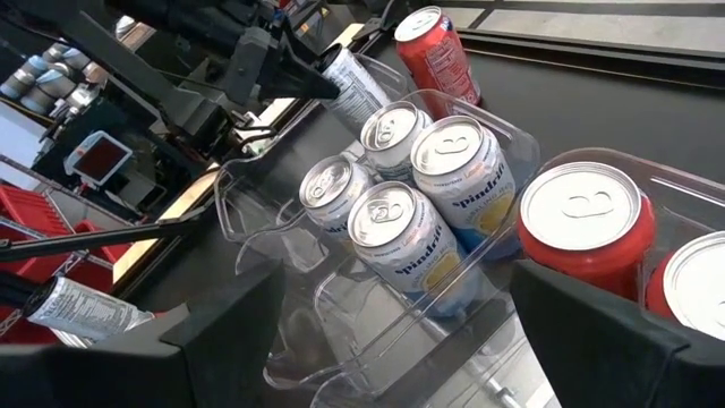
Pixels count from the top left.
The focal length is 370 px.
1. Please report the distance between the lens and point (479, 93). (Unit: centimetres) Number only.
45
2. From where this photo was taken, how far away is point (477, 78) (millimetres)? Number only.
495
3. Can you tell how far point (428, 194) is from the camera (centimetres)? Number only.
27
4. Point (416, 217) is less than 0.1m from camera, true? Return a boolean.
false
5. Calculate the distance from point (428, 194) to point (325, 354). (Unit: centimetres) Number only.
21
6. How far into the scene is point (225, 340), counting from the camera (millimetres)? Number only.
70
